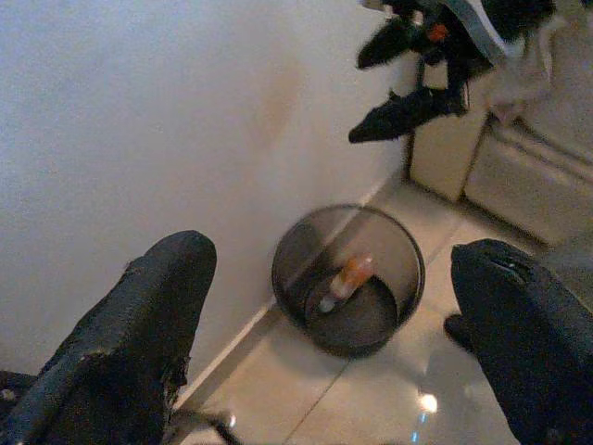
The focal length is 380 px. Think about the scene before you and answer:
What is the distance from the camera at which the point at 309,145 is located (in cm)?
56.1

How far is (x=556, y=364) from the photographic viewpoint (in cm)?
6.4

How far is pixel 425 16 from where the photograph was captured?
208mm

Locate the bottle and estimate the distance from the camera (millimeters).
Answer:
[349,274], 819 millimeters

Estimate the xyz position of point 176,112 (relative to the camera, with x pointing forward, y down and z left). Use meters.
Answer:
(0.353, -0.107, 0.118)

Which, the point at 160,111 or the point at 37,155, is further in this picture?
the point at 160,111

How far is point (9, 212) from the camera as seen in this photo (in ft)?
0.93

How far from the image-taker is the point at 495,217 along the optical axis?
902 mm

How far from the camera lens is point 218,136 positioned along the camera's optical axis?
0.41 metres

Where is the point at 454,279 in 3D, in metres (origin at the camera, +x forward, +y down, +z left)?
(0.101, 0.014, -0.041)

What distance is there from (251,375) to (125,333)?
2.702ft

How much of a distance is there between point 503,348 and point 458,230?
2.912ft

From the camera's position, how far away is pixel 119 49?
0.923ft

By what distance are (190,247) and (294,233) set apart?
0.58m

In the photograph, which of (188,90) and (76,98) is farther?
(188,90)

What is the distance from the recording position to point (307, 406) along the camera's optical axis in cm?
78.5

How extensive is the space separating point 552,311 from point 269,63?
15.96 inches
